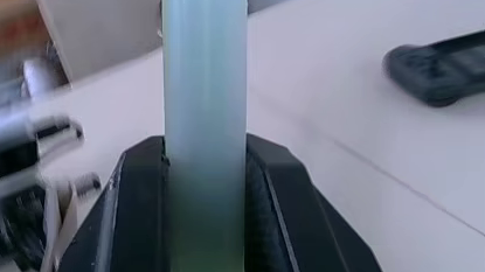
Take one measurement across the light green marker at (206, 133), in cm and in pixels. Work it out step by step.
Real span ≈ 1.4 cm
Edge pixels: (165, 135), (244, 133)
Span in the image = √((244 − 165)² + (135 − 133)²) = 79 px
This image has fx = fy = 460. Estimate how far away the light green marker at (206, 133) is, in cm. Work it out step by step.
Depth = focal length × real span / span in the image = 460 × 1.4 / 79 = 8.2 cm
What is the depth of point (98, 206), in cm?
7.3
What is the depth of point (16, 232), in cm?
34.8
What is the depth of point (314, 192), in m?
0.074
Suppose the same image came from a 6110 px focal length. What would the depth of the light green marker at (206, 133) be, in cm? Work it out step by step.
Depth = focal length × real span / span in the image = 6110 × 1.4 / 79 = 108.3 cm
